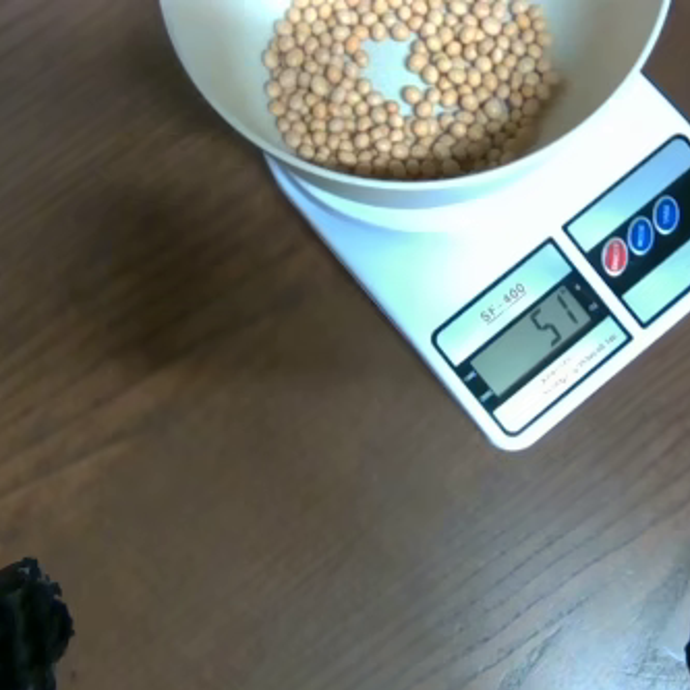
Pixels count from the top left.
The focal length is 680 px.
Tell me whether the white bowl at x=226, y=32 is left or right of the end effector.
Going by the photo, left.
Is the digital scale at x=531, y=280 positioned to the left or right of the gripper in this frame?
For the digital scale, it's right.
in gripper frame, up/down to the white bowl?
Target offset 3.0in up.
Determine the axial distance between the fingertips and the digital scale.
The digital scale is 8.0in ahead.
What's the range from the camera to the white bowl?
Estimated at 10.1in.
